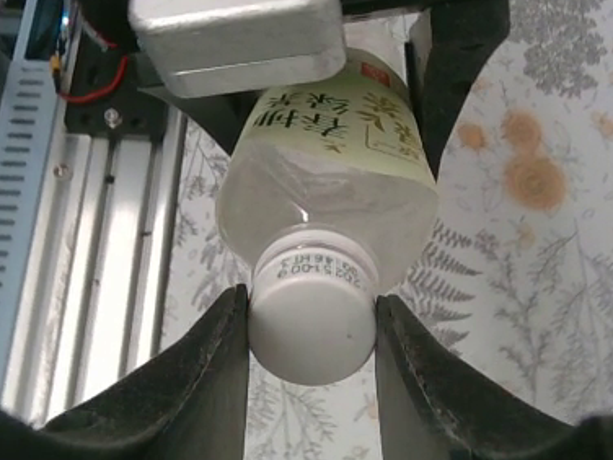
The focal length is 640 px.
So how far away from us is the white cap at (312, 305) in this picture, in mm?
approximately 137mm
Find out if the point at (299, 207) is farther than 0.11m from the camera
yes
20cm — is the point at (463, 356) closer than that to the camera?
no
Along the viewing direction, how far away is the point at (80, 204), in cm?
approximately 44.4cm
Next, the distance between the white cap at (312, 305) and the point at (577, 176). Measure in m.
approximately 0.387m
